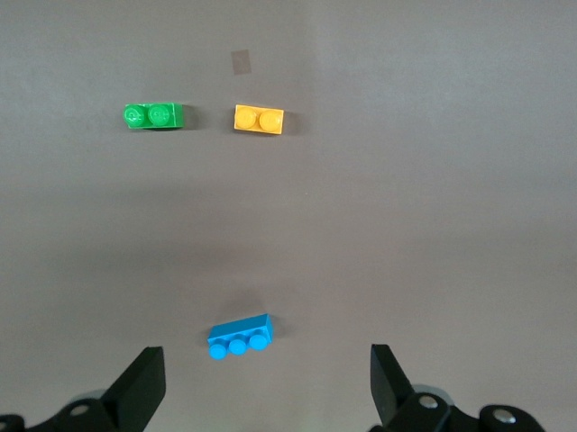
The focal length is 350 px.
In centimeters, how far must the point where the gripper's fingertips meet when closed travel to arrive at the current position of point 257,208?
36.7

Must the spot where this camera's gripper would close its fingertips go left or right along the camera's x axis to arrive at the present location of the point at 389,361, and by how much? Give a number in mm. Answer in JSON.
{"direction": "right", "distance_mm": 47}

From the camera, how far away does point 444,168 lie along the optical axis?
507 mm

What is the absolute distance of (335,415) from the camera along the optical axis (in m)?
0.623

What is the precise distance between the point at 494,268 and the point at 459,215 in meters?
0.110

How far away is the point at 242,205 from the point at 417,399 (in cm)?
43.5

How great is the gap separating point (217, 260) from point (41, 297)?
29.3cm

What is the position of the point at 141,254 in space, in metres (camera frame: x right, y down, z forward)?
(-0.232, 0.053, 0.538)

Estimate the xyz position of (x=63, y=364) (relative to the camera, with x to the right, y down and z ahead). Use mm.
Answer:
(-388, 247, 589)

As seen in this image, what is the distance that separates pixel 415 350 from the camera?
1.926 ft

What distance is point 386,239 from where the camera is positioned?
53.5cm

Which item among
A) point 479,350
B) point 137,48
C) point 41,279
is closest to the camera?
point 137,48

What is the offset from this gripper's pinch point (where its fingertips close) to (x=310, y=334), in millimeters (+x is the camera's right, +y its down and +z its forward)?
(42, 127, 413)

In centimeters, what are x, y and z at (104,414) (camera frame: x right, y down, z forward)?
(-5.5, 5.7, 10.2)

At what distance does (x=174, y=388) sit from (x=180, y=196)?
34.2 cm

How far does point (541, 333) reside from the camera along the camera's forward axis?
22.83 inches

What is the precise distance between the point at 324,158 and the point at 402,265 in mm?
209

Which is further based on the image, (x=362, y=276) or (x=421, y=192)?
(x=362, y=276)

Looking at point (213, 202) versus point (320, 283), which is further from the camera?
point (320, 283)

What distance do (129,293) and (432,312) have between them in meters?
0.490

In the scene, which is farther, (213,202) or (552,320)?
(552,320)

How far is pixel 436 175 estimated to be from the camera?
1.671 feet

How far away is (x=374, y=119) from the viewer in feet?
1.605

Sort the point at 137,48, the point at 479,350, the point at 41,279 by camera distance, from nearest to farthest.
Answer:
the point at 137,48 < the point at 41,279 < the point at 479,350

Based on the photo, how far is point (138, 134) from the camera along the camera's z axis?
19.35 inches

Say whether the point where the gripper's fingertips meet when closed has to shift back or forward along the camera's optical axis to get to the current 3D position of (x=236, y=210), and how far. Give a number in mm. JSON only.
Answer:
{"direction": "forward", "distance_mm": 357}

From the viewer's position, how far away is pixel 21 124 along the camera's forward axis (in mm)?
486
